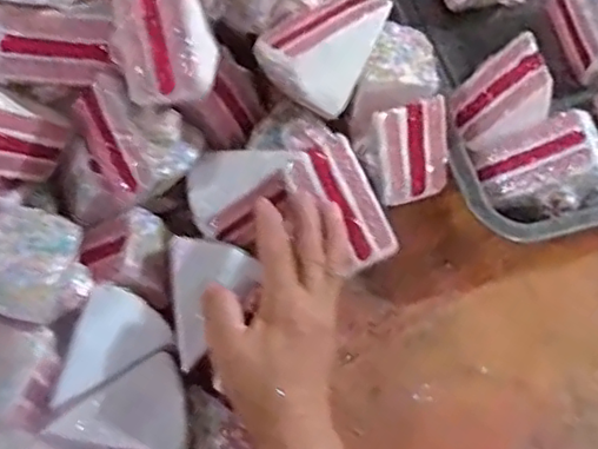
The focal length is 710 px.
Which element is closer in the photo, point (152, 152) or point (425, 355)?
point (152, 152)

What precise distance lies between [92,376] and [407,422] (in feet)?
0.717

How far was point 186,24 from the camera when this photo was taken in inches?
17.89

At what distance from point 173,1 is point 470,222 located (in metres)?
0.283

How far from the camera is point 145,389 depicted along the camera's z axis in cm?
43.9

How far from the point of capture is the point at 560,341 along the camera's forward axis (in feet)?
1.760

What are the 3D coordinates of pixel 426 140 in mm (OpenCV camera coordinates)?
(91, -62, 529)

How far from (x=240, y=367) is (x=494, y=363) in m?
0.206

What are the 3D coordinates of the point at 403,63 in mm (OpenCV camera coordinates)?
(75, -119, 529)

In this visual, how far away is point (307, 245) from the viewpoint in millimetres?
478

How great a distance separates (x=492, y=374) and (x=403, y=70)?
0.228 metres

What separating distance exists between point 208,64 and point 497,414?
0.315 m

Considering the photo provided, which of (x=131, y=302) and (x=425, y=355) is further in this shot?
(x=425, y=355)

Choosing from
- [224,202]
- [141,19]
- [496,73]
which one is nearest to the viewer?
[141,19]

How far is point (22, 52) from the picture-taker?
1.585 ft

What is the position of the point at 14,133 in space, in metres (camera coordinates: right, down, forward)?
(-0.195, -0.062, 0.468)

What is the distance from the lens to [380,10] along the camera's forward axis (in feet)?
1.632

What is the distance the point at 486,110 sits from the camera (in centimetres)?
55.8

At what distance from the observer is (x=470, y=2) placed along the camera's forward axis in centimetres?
64.9

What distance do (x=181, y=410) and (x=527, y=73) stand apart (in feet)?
1.123

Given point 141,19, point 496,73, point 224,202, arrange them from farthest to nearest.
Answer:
point 496,73, point 224,202, point 141,19

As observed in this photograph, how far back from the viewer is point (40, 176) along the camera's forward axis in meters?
0.516
